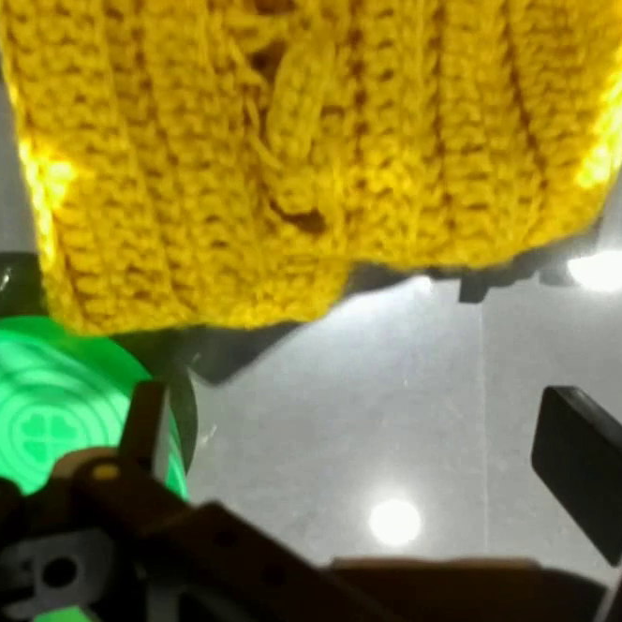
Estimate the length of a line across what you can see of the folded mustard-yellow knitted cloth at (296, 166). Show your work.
Actual size ≈ 15.8 cm
Edge pixels: (23, 166), (618, 166)
Size in the image = 618 - 23 = 595 px
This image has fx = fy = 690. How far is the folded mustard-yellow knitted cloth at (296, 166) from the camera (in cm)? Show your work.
Depth = focal length × actual size / size in the image = 690 × 15.8 / 595 = 18.3 cm
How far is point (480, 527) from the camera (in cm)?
25.8
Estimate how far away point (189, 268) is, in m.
0.188
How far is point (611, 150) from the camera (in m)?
0.181
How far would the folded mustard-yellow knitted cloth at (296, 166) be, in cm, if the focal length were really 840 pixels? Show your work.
Depth = focal length × actual size / size in the image = 840 × 15.8 / 595 = 22.3 cm
